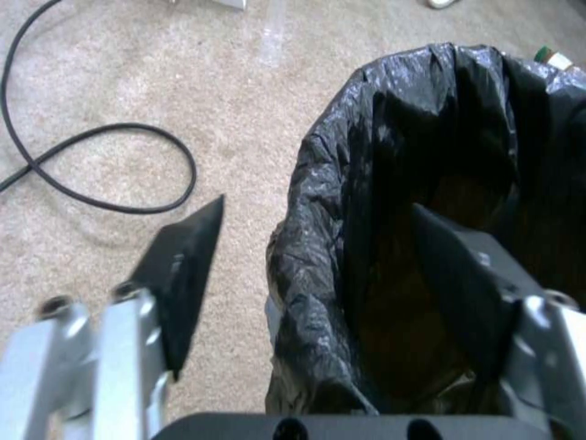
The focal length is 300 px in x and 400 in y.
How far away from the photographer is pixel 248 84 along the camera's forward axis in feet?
1.916

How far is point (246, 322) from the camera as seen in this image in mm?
356

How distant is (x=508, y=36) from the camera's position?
1.031 m

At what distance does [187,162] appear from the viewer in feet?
1.504

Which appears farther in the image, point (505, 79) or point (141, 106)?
point (141, 106)

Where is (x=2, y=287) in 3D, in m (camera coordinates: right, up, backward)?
(-0.315, -0.055, -0.318)

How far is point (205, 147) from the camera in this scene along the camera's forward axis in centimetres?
48.0

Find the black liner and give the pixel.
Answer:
(342, 202)

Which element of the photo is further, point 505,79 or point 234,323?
point 234,323

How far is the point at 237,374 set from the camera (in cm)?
32.7

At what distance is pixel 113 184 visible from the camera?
41.2 cm

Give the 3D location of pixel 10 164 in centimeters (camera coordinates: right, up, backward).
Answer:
(-37.5, 5.5, -38.9)

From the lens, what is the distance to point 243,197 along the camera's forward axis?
1.467ft

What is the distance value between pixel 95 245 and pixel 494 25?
4.282 feet

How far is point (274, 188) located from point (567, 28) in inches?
58.40

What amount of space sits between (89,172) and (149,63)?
222 millimetres

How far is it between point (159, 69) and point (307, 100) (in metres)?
0.284

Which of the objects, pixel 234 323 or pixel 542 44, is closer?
pixel 234 323
